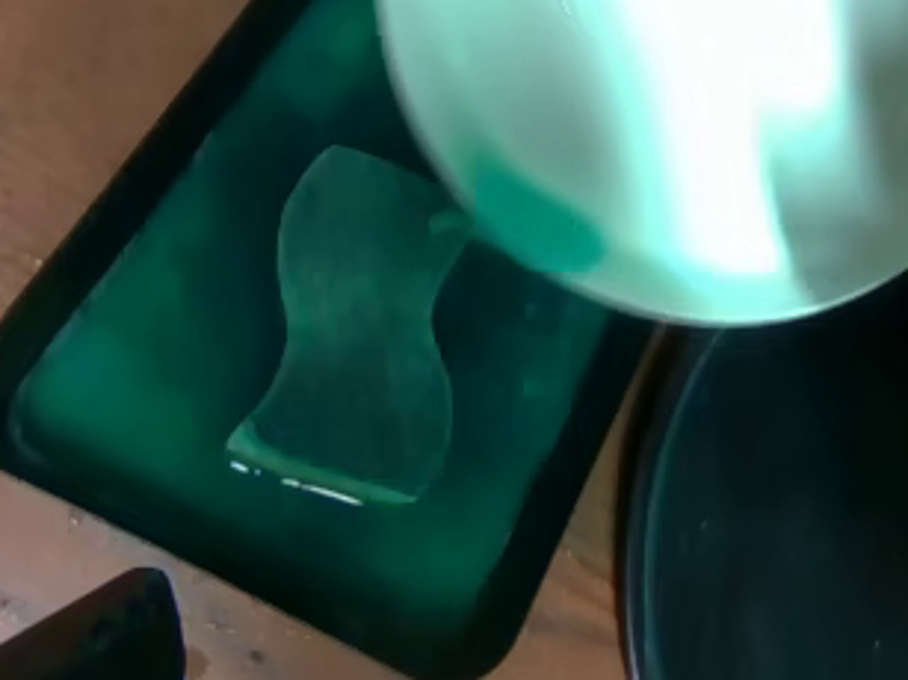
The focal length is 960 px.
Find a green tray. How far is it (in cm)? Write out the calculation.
Location: (356, 471)
Opposite edges: (152, 132), (585, 472)
Span in pixels = √((585 - 152)² + (472 - 132)²) = 551 px
Physical span ≈ 20.2 cm
Distance from the camera = focal length × physical span / span in pixels = 960 × 20.2 / 551 = 35.2 cm
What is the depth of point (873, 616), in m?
0.403
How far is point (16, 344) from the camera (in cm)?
31.4
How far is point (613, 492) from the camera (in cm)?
37.8
